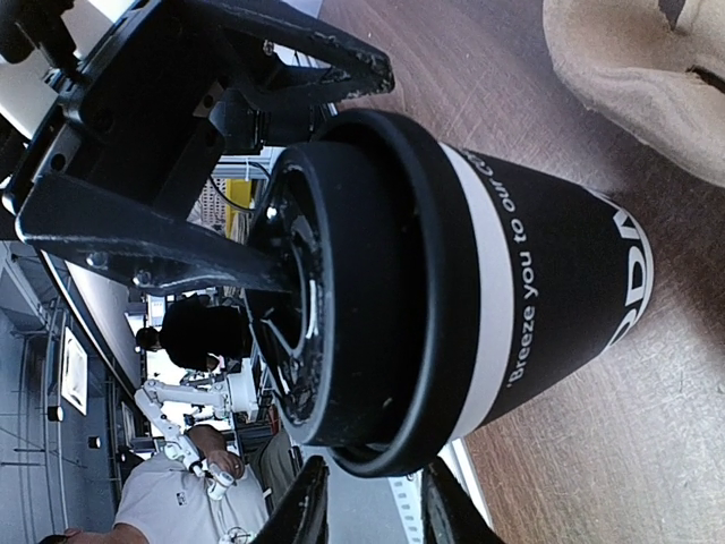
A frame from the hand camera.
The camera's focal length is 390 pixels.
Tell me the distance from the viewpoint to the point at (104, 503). 300.7 centimeters
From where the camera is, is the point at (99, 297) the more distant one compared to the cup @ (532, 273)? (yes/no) Yes
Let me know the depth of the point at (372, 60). 9.7 centimeters
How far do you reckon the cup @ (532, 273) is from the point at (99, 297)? 473.2 centimeters
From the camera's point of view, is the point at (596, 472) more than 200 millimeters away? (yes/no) No
